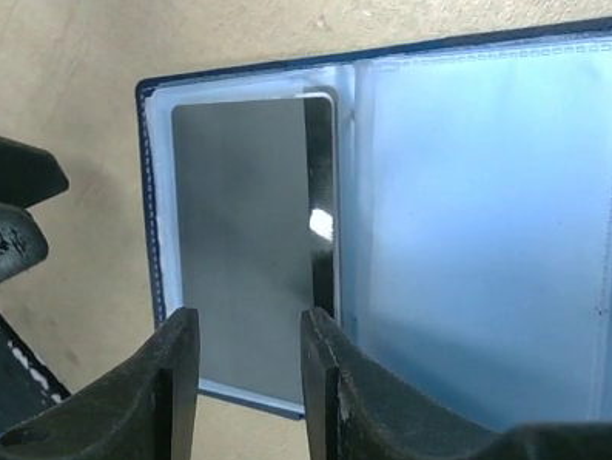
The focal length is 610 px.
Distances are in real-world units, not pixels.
Euclidean distance point [262, 232] to point [598, 337]: 9 cm
camera range gap point [247, 454] over point [598, 337]: 8 cm
point [329, 102] distance to camera: 15 cm
depth of point [262, 232]: 17 cm
camera proximity point [262, 155] vs point [113, 219]: point [262, 155]
point [221, 258] range from camera: 18 cm
